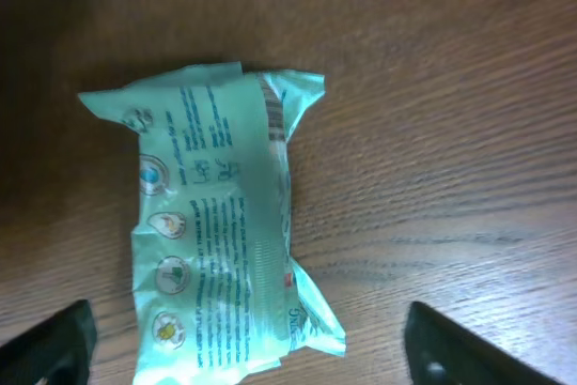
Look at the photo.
> Tell me the sideways offset of the teal-white packet relative to the end effector.
Should be 5 millimeters to the left.
> Advance the TCP 24 millimeters along its approach direction: would it remain short of the teal-white packet?
No.
